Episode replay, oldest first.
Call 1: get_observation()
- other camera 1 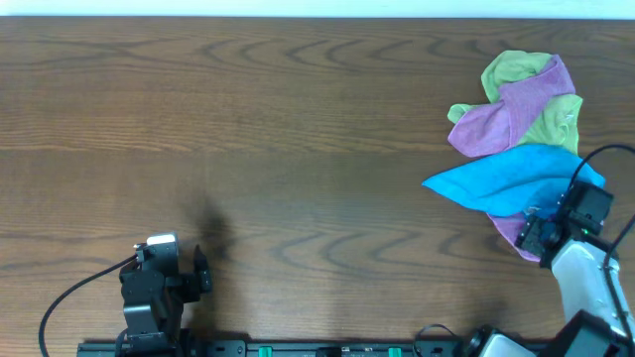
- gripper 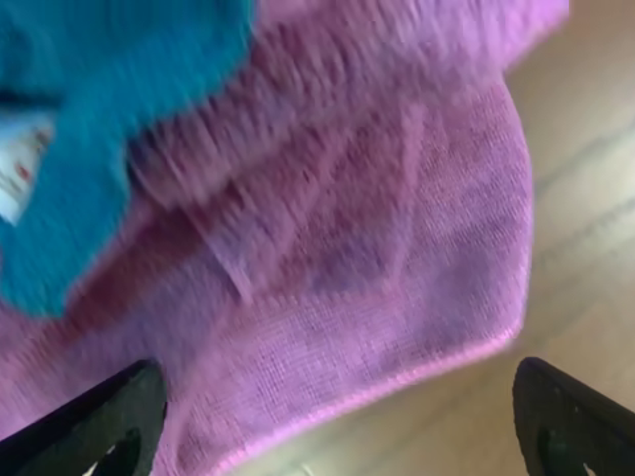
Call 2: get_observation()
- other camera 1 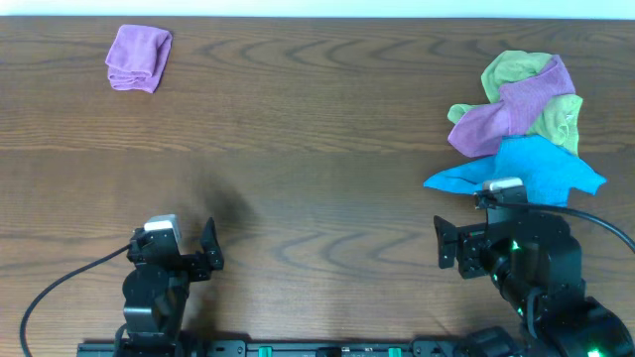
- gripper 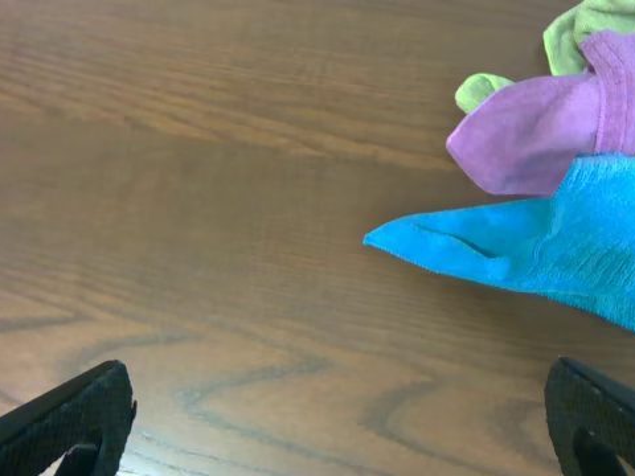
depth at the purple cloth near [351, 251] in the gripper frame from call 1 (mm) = 126
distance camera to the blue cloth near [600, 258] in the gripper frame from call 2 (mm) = 326
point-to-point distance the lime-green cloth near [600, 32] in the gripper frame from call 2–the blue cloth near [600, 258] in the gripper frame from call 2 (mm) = 195
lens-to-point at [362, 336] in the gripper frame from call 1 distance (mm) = 131
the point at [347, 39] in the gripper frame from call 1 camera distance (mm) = 76
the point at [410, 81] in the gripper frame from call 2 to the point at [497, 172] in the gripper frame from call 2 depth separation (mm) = 70
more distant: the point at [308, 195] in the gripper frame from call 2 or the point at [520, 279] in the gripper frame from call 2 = point at [308, 195] in the gripper frame from call 2
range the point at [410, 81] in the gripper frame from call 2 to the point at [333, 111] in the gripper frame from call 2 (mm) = 85
